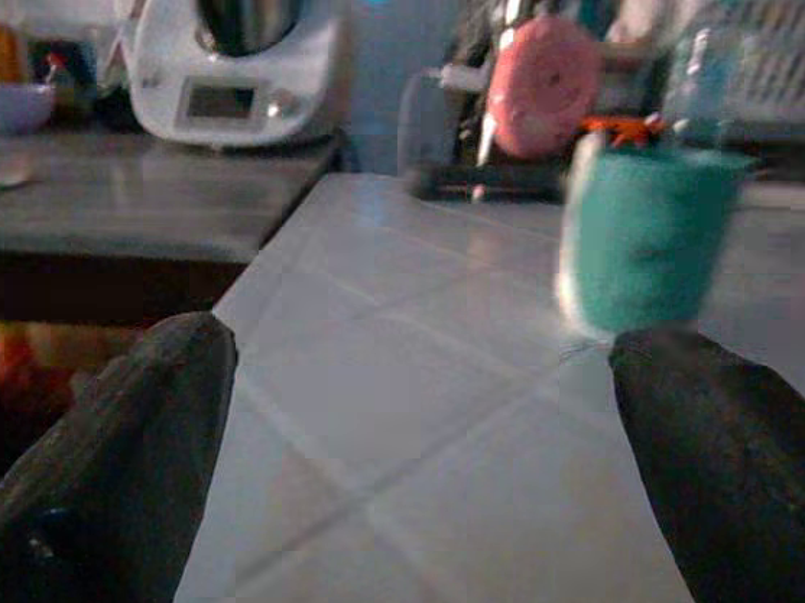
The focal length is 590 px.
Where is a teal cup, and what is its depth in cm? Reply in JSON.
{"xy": [643, 234], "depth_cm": 27.7}
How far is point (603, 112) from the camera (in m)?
0.747
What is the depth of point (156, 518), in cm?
6.9
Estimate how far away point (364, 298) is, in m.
0.357
